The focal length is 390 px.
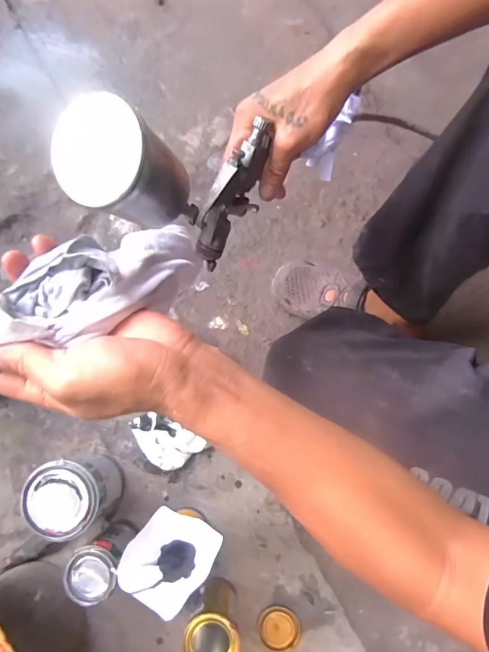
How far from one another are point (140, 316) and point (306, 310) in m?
0.452

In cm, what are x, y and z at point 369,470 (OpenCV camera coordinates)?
(8.8, 10.2, 26.7)

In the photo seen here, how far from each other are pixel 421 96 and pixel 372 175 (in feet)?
0.757

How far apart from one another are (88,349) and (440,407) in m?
0.343

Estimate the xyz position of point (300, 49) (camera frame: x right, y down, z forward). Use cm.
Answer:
(11.3, -56.5, 86.8)

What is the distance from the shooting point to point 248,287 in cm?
72.3

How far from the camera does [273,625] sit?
22.01 inches

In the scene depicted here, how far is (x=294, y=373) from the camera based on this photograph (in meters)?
0.448

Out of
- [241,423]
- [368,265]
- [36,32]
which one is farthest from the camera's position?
[36,32]

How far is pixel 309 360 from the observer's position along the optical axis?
0.450 metres

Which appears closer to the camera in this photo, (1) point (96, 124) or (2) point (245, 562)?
(1) point (96, 124)

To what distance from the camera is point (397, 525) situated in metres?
0.254

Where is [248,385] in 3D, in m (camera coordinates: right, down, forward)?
(0.003, 0.042, 0.264)

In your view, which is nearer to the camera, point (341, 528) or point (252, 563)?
point (341, 528)

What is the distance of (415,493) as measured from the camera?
11.00 inches

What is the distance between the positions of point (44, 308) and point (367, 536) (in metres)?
0.265

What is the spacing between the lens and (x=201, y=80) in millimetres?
826

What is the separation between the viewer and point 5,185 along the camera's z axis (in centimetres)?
71.0

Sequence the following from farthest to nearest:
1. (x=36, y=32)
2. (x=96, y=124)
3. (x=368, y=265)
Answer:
(x=36, y=32)
(x=368, y=265)
(x=96, y=124)

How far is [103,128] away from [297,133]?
16.5 centimetres

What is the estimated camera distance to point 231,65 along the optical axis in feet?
2.765

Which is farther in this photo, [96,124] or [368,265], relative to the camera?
[368,265]

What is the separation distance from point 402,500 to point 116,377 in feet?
0.702
